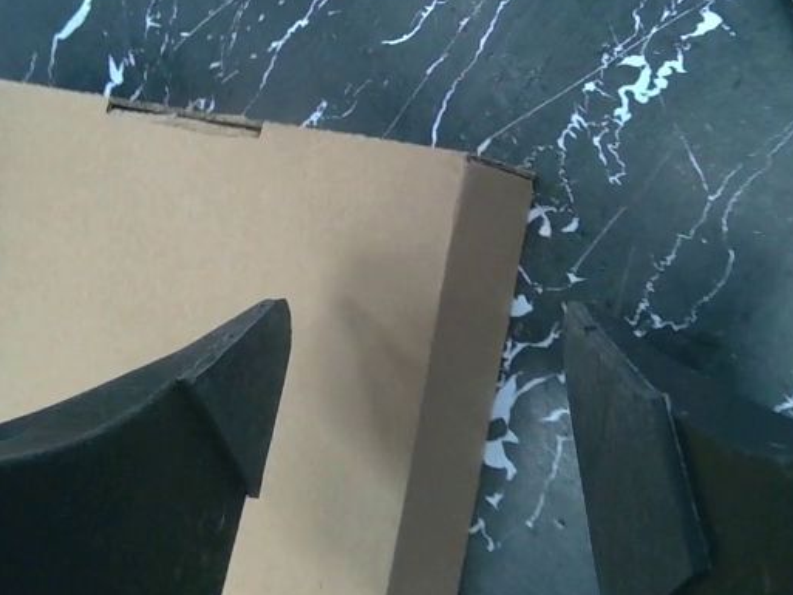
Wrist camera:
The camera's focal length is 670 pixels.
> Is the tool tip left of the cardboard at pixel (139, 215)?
no
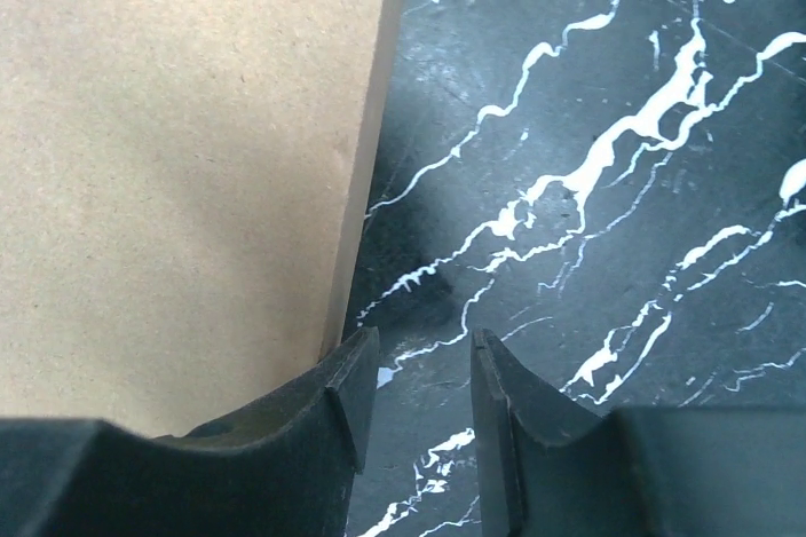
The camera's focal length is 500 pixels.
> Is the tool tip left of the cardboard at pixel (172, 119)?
no
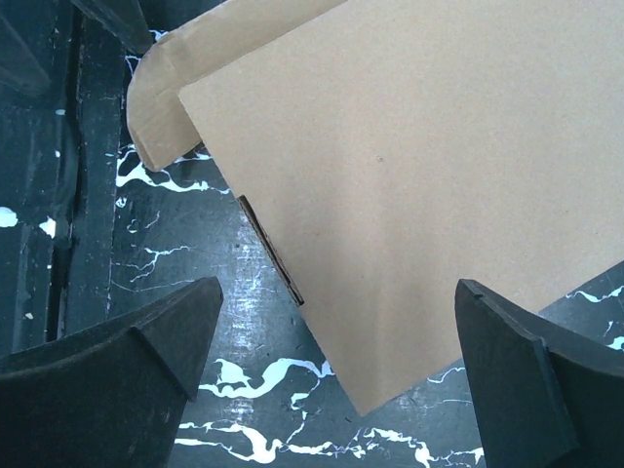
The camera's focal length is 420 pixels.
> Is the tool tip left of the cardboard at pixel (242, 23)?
no
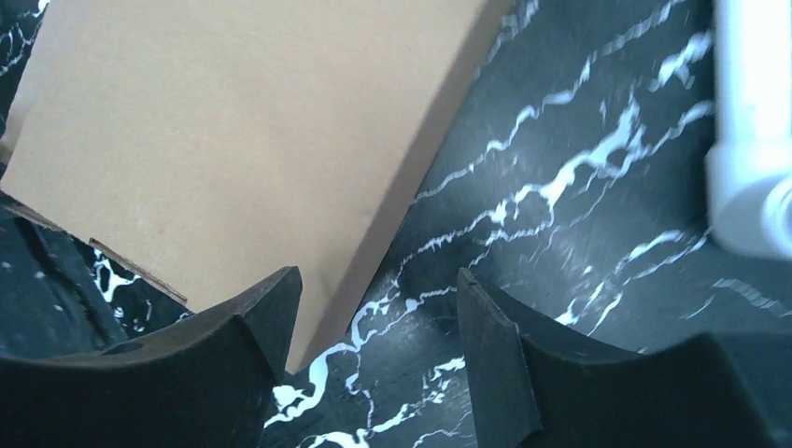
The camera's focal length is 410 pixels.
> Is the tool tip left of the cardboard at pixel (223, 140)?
no
